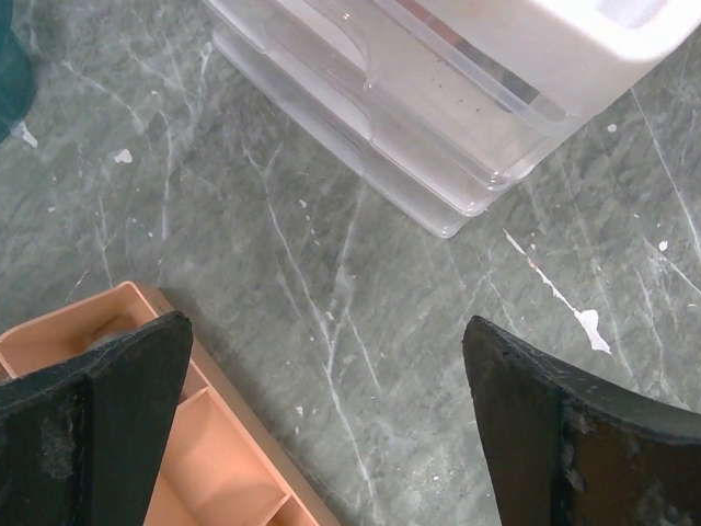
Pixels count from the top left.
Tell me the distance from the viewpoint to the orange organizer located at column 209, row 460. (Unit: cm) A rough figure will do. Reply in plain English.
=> The camera is 29cm from the orange organizer located at column 209, row 460.
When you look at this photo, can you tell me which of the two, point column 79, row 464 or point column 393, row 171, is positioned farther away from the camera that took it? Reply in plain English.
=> It would be point column 393, row 171.
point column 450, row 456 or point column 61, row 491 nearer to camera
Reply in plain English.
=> It looks like point column 61, row 491 is nearer.
